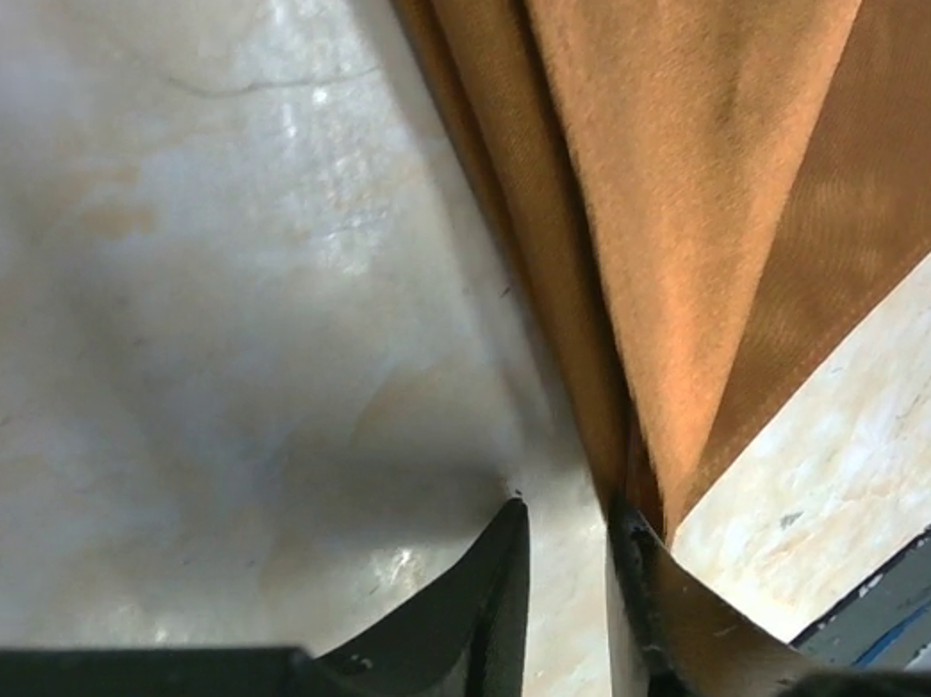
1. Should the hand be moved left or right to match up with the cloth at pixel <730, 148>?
Right.
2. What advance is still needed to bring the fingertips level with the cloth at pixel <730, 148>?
1.3 in.
